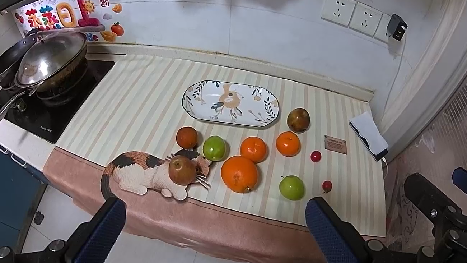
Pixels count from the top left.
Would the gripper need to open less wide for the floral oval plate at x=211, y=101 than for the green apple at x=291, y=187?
no
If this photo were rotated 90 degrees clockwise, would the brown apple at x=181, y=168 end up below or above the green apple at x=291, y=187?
above
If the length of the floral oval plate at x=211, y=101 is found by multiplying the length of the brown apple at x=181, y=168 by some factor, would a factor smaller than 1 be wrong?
yes
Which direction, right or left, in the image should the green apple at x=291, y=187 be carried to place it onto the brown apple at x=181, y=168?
left
